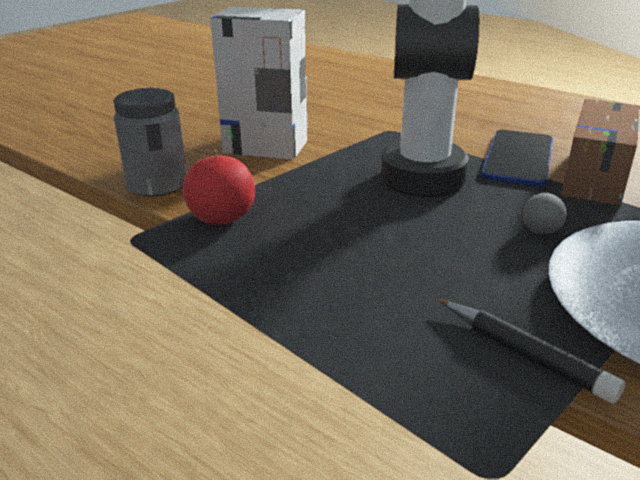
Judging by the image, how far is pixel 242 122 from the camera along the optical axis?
781 mm

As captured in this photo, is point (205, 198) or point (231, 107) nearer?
point (205, 198)

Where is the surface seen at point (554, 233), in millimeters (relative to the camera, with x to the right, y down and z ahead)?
(235, -7, 627)

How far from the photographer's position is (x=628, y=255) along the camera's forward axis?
57.6 centimetres

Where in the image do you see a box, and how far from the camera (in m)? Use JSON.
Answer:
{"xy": [602, 152], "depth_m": 0.658}

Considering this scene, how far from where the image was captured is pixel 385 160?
0.709 m

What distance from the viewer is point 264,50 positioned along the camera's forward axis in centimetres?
72.8

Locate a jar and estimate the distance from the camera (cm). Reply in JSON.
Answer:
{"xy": [150, 141], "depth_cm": 66.4}

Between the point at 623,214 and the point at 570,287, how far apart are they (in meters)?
0.190

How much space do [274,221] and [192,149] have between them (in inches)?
9.12

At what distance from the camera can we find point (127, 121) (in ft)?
2.155

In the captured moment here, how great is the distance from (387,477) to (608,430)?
2.874 feet

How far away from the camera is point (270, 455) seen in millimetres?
1272

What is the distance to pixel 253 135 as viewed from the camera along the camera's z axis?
78.7 centimetres

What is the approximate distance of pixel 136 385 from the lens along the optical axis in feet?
4.750

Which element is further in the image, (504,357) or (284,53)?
(284,53)

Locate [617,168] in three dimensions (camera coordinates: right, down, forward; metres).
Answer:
(0.314, -0.075, 0.659)

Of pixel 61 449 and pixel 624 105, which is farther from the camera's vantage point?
pixel 61 449

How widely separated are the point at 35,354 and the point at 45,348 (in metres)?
0.028
